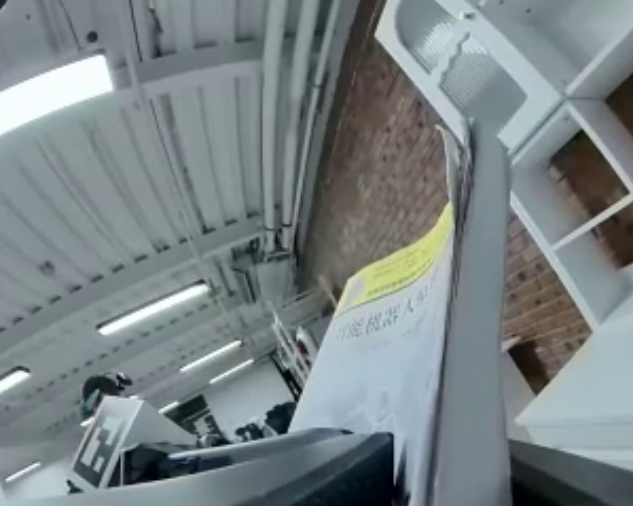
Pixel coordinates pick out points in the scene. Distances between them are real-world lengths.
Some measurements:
Question: From the spot at 229,37, how far is the spot at 233,202? Answer in a sentence.
Answer: The segment joining the spot at 229,37 and the spot at 233,202 has a length of 1.7 meters.

Question: How far away from the viewer does the spot at 238,411 sit? Answer in a sentence.
Answer: Relative to the camera, the spot at 238,411 sits at a depth of 4.1 meters.

Question: How far apart, point to point, are the spot at 371,236 and the spot at 238,411? Answer in a sentence.
Answer: The distance of the spot at 371,236 from the spot at 238,411 is about 3.3 meters.

Question: Can you tell how far the spot at 551,98 is from the camera? Answer in a sentence.
Answer: The picture puts the spot at 551,98 at a depth of 0.5 meters.

Question: Give the depth of the spot at 617,5 relative to the camera. Answer in a sentence.
Answer: The spot at 617,5 has a depth from the camera of 0.4 meters.

Question: Distance between the spot at 318,34 and the spot at 551,98 please
Answer in a sentence.
Answer: The distance separating the spot at 318,34 and the spot at 551,98 is roughly 1.6 meters.

